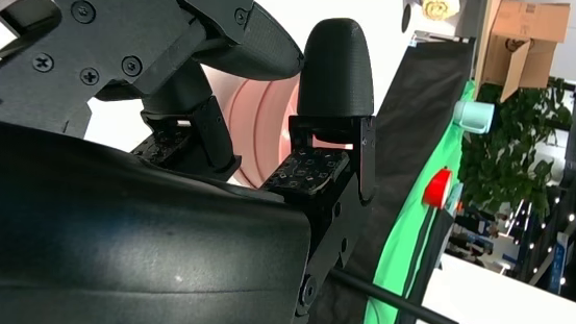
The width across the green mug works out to 0.10 m.
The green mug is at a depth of 1.07 m.
